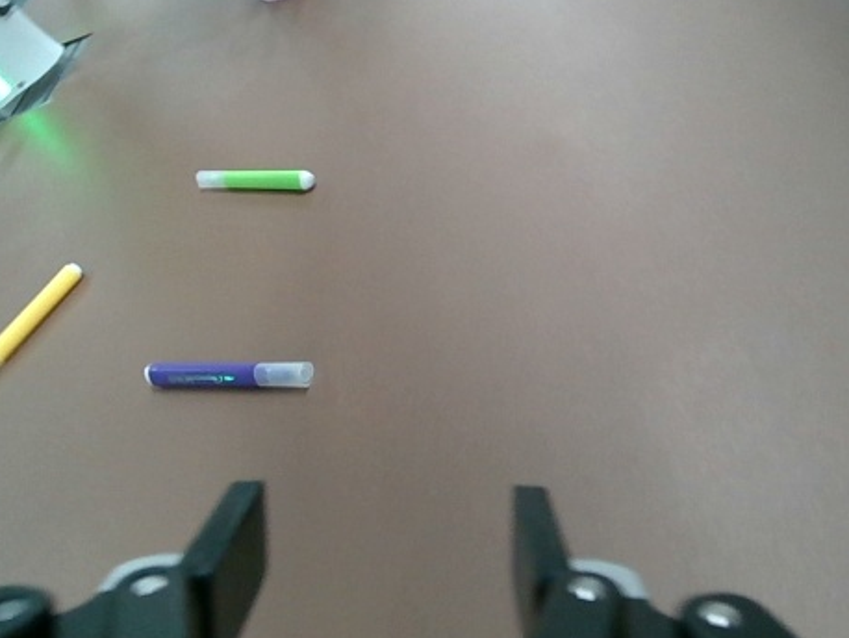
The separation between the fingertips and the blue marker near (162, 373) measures 14.2 in.
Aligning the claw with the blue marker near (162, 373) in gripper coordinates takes 6.8 in to the left and 2.1 in down.
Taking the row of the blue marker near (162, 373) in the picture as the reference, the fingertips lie below it.
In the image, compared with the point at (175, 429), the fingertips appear lower.
